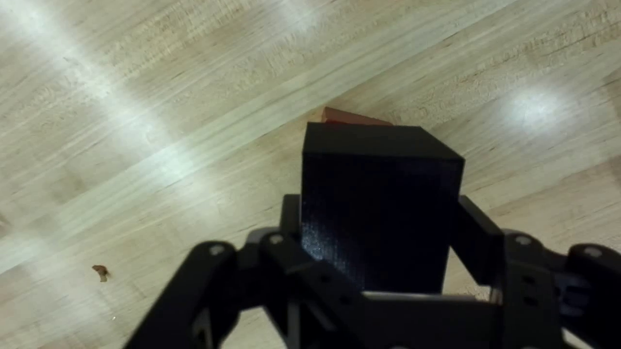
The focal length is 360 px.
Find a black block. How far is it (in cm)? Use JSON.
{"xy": [383, 193], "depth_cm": 14.0}
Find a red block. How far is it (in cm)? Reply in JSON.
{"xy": [352, 116], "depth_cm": 25.2}
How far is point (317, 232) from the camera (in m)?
0.144
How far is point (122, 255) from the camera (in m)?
0.306
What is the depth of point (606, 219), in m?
0.272
